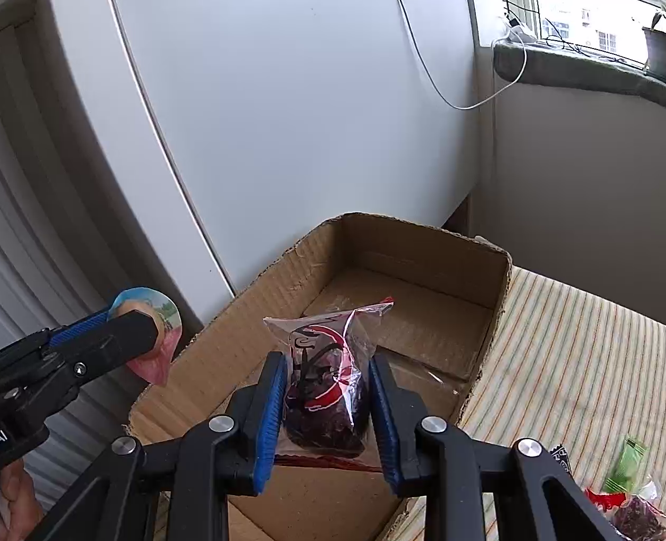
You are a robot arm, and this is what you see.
[request] What's the depth to the spot at pixel [507, 258]?
[reply] About 21.2 centimetres.
[request] Give the range difference of the cardboard box at [427, 284] relative to the striped bed cover at [585, 369].
[reply] About 9.4 centimetres.
[request] Distance of the spot at pixel [385, 4] from the lens?
[reply] About 28.0 centimetres.
[request] What is the direct line distance between the striped bed cover at [585, 369] and the cardboard box at [427, 284]?
[reply] About 16.1 centimetres.
[request] Work out how far the spot at pixel [101, 421] is from the camera's viewpoint.
[reply] About 30.6 centimetres.
[request] what depth is the spot at pixel [371, 503] at
[reply] About 15.7 centimetres.
